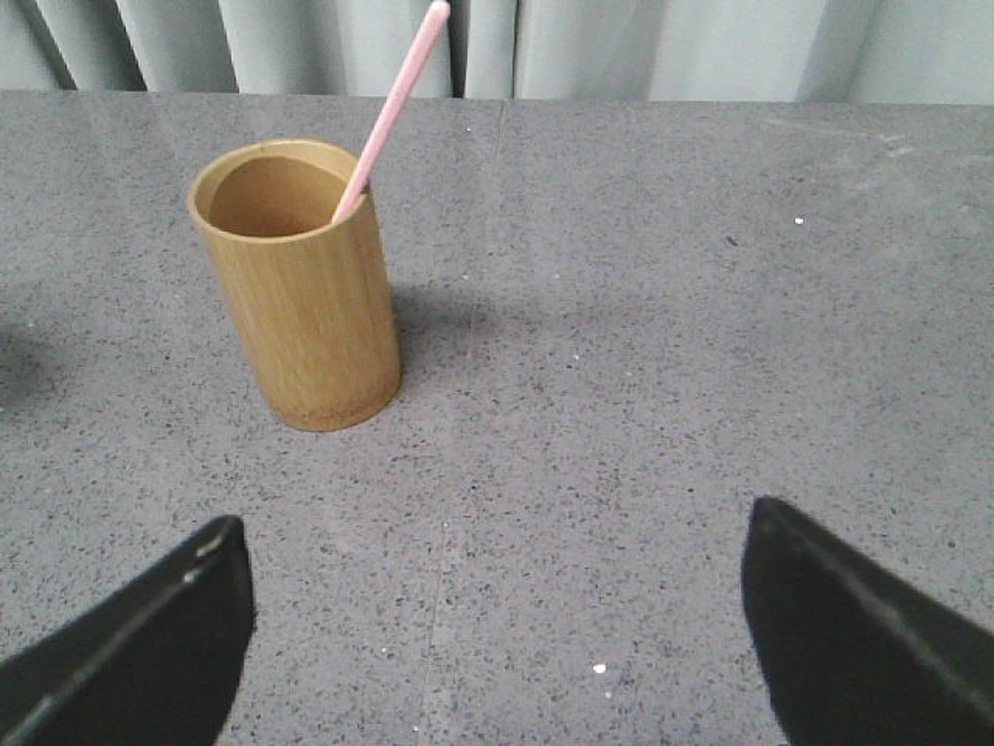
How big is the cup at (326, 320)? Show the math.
True size ≈ 14.7 cm
Endpoints: (257, 143), (364, 418)
Size in the image = √((364 - 257)² + (418 - 143)²) = 295 px
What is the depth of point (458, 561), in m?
0.356
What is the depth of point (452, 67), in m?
0.662
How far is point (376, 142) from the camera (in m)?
0.324
